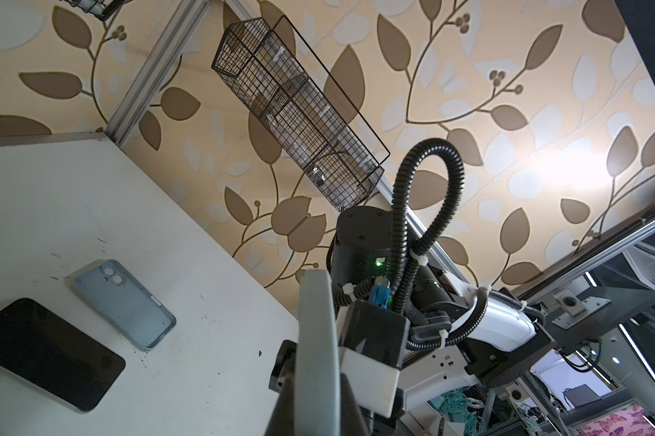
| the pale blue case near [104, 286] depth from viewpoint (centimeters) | 41.2 |
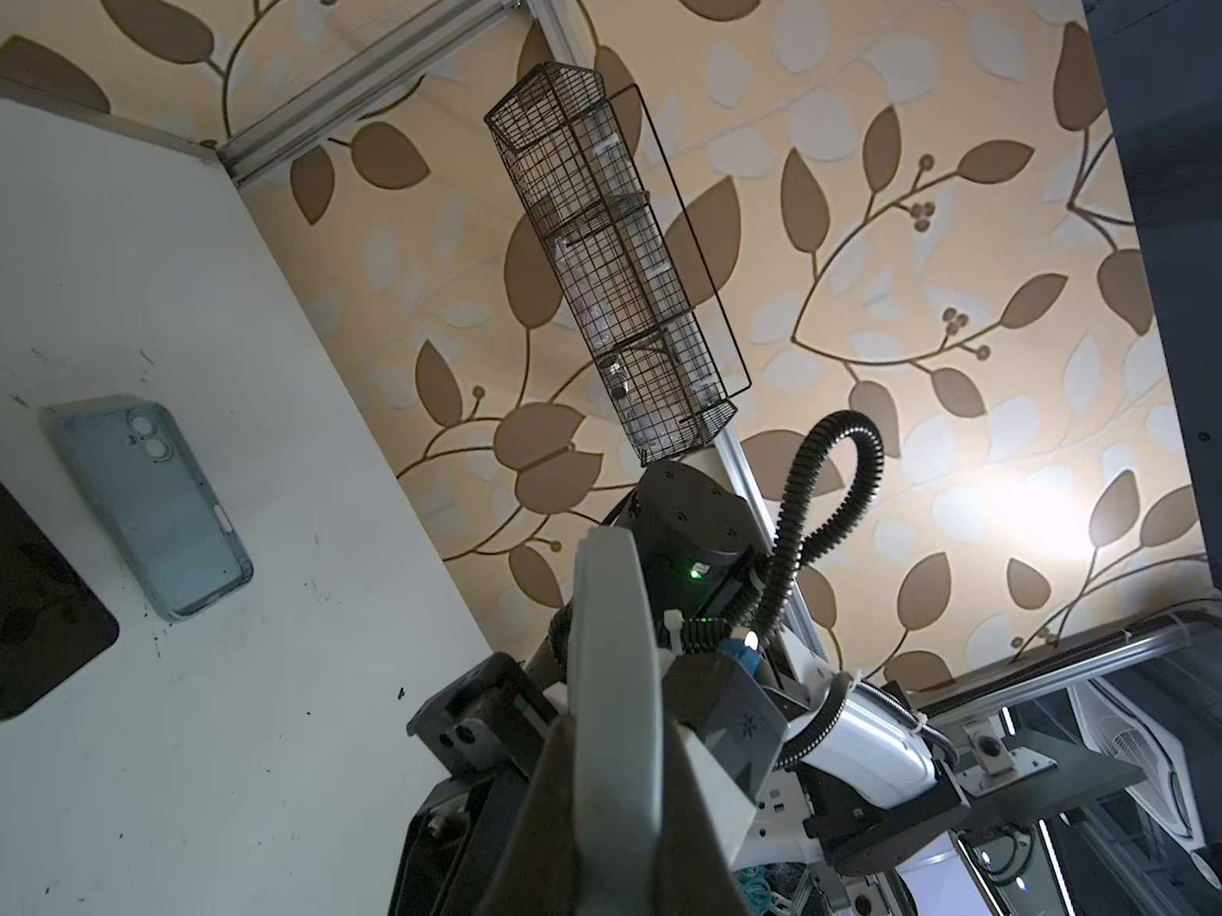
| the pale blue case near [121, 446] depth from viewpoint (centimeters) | 37.0 |
